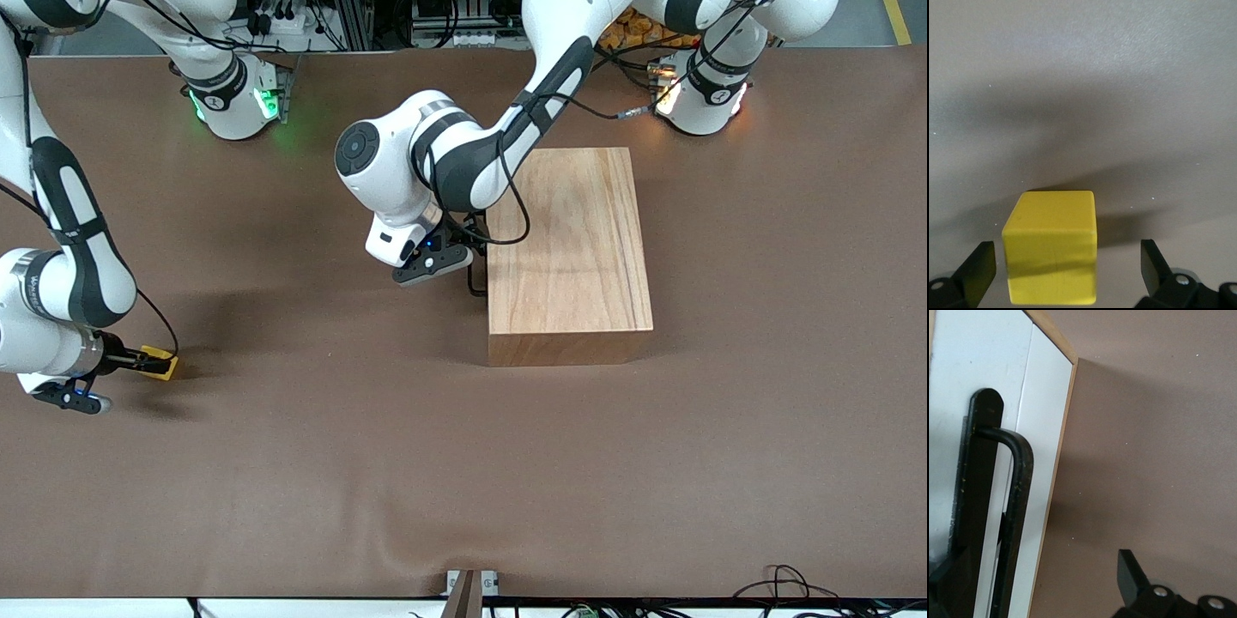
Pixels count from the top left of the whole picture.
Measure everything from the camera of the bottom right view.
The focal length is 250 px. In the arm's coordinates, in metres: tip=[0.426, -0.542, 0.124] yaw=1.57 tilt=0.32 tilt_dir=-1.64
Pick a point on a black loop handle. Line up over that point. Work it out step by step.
Black loop handle: pixel (1018, 498)
Spot straight below the gripper: (1087, 514)
Gap right in the image ≈ 0.000 m
Gap up in the image ≈ 0.049 m
Image right, in the arm's axes = (cos(yaw), sin(yaw)) = (cos(1.57), sin(1.57)) = (0.001, 1.000)
Image up, in the arm's axes = (-sin(yaw), cos(yaw)) = (-1.000, 0.001)
Move = gap right × image right + gap up × image up = 0.000 × (0.001, 1.000) + 0.049 × (-1.000, 0.001) = (-0.049, 0.000) m
Target = tip + move = (0.426, -0.542) + (-0.049, 0.000) = (0.377, -0.542) m
Length of the move = √((-0.049)² + 0.000²) = 0.049 m
Lined up before the move (within 0.02 m)? 0.049 ≥ 0.02, so no
